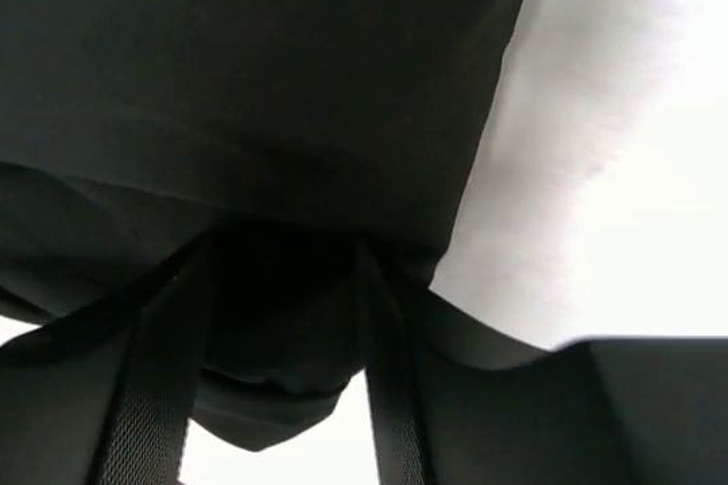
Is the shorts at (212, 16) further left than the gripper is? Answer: yes
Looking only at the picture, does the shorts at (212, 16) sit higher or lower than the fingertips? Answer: higher
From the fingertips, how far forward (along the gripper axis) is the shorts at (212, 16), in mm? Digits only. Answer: 17
